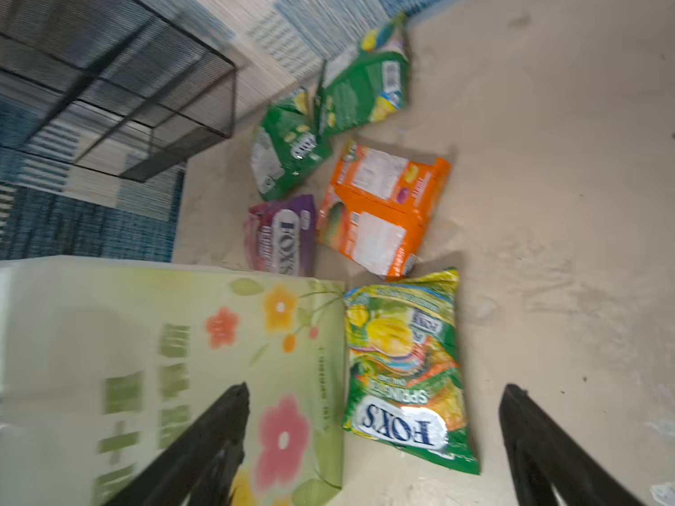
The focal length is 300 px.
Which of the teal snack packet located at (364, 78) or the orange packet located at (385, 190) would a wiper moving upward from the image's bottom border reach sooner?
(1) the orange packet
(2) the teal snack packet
(1) the orange packet
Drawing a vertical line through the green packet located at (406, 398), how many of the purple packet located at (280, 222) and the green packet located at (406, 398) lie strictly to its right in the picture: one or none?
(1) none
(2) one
(1) none
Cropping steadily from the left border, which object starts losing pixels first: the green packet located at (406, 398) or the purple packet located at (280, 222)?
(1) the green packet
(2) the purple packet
(2) the purple packet
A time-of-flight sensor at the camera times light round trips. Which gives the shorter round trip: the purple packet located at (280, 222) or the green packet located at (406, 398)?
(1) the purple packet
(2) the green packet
(2) the green packet
